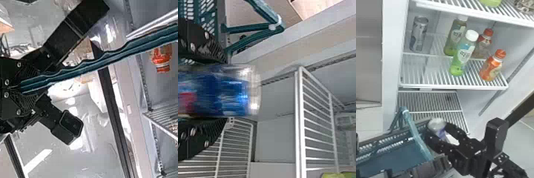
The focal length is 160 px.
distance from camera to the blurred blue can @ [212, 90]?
0.148 metres

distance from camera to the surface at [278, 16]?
0.208 metres

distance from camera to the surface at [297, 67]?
0.334 metres

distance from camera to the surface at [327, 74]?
0.353 metres

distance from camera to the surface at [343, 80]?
0.379 metres

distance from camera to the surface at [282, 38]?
0.286 metres

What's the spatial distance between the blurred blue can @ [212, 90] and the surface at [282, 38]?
0.182 metres

